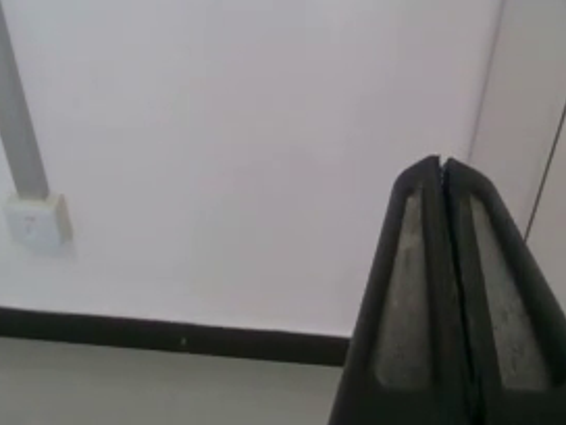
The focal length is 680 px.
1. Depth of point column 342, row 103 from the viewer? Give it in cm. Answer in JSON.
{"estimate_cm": 91.6}
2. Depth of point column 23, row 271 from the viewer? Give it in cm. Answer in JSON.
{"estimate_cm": 118.3}
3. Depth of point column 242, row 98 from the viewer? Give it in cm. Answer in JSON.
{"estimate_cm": 93.3}
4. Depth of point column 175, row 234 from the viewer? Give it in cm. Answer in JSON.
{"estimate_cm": 109.4}
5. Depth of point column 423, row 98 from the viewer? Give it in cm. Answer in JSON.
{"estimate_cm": 89.6}
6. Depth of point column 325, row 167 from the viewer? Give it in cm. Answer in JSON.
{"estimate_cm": 98.2}
